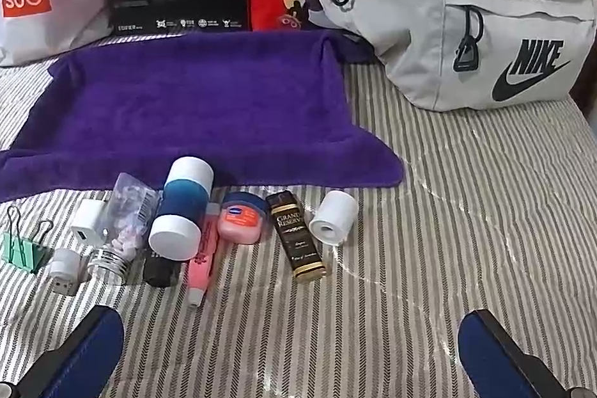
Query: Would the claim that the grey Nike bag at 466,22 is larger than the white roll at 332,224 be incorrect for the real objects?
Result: no
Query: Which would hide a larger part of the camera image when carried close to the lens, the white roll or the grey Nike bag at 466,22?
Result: the grey Nike bag
